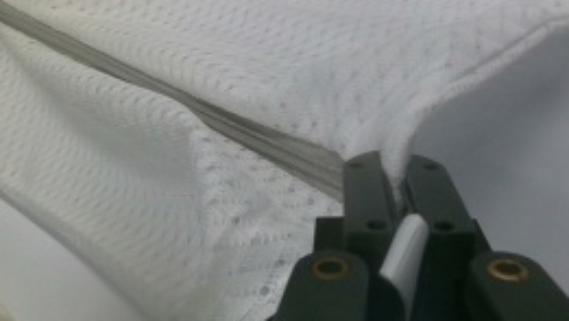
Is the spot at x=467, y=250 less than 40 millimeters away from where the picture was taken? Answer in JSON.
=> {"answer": false}
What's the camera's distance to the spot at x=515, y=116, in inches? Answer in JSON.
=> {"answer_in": 6.7}
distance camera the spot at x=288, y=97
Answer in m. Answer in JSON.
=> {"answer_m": 0.178}
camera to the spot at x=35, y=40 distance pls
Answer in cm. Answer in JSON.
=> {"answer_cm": 26.1}
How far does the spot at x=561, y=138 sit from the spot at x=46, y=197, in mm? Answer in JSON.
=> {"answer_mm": 214}
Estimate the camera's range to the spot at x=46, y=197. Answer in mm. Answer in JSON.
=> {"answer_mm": 222}
